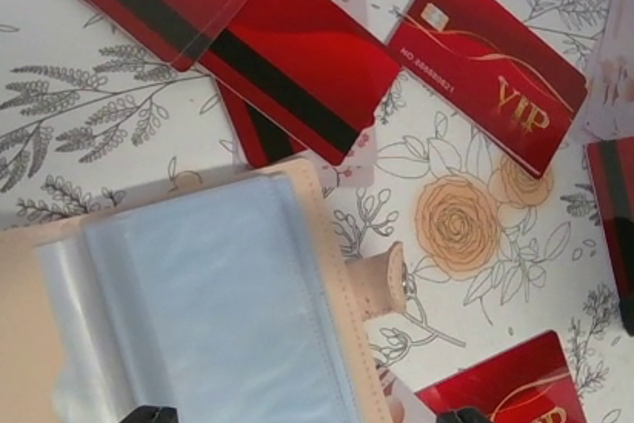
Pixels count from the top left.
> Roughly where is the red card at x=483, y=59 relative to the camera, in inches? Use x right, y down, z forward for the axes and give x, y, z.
(3.0, -2.4, 10.9)
